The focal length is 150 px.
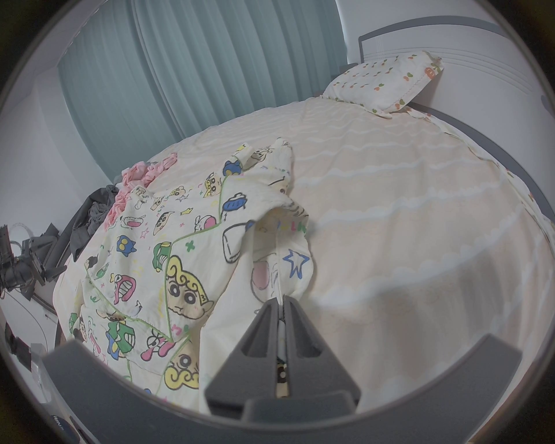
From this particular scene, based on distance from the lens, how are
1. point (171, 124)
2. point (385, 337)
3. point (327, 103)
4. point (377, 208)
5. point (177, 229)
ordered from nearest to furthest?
point (385, 337) → point (377, 208) → point (177, 229) → point (327, 103) → point (171, 124)

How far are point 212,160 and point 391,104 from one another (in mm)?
618

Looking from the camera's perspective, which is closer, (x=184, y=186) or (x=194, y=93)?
(x=184, y=186)

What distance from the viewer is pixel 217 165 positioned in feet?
1.058

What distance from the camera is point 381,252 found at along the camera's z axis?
111mm

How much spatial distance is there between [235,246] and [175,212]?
0.205m

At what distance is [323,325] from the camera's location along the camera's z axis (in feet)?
0.289

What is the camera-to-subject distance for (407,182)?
0.153 metres

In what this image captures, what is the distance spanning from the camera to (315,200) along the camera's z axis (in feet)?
0.573

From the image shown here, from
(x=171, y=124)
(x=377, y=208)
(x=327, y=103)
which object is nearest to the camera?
(x=377, y=208)

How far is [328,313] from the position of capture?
93 millimetres

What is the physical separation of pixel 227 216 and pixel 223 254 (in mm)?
25

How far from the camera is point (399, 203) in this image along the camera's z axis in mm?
137

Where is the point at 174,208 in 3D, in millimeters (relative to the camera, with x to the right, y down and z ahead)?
(-188, -26, 240)

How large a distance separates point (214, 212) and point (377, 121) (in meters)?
0.483

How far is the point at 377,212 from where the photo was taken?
0.140m

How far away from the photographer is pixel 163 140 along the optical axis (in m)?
1.256

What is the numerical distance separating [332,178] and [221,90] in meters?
1.463

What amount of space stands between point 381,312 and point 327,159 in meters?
0.223

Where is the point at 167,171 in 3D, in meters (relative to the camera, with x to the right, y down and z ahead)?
(-0.420, -0.195, 0.477)

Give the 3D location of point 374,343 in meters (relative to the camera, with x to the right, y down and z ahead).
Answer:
(0.064, 0.079, 0.070)

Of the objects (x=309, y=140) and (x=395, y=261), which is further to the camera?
(x=309, y=140)

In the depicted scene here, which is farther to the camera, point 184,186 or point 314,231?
point 184,186
